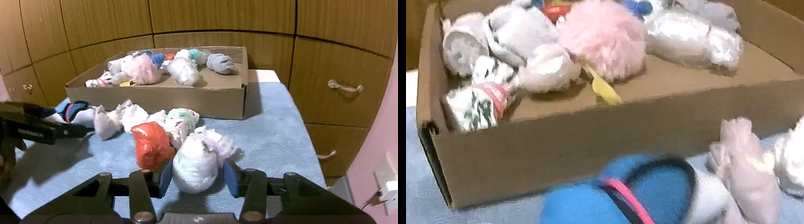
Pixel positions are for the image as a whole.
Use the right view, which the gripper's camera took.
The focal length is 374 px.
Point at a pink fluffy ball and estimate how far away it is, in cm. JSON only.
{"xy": [601, 38], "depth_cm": 23.4}
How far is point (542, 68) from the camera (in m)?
0.212
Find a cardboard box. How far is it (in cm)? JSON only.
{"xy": [601, 133], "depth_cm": 16.4}
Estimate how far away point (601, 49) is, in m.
0.234
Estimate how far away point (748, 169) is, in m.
0.161
